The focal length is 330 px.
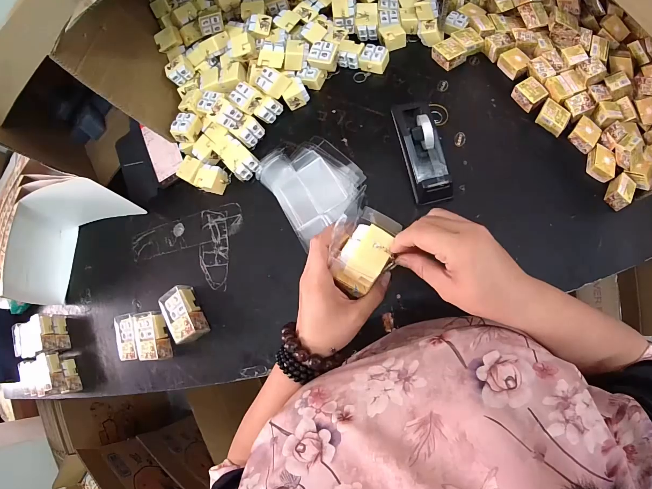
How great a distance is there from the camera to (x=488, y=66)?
1.654 feet

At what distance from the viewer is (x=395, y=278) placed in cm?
47.1

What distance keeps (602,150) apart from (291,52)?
1.869ft

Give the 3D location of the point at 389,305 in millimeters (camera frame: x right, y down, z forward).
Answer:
(93, 89, 472)

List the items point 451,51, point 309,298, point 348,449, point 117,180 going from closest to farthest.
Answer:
point 348,449 < point 309,298 < point 451,51 < point 117,180

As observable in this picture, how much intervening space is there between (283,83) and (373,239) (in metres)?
0.379

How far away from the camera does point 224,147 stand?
54.0 cm

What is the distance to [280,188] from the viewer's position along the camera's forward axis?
1.761 feet

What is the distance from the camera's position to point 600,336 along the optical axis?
0.703 feet

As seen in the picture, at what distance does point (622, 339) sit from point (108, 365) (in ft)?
2.859

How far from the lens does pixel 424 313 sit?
0.461m

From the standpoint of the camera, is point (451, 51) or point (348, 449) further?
point (451, 51)

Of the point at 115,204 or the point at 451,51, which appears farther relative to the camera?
the point at 115,204

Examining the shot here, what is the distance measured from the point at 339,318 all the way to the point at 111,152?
71.2 centimetres

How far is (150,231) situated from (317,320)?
1.530 ft

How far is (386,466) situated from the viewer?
19.0 cm

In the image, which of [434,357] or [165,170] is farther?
[165,170]

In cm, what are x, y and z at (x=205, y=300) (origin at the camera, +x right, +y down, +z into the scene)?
(-21.2, 9.5, 54.5)

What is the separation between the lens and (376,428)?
221 millimetres

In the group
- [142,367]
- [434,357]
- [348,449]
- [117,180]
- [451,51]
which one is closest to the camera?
[348,449]

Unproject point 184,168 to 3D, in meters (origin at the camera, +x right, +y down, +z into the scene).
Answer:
(-0.264, -0.143, 0.562)

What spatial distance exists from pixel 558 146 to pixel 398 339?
43.3 centimetres

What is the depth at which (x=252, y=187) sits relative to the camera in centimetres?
56.0
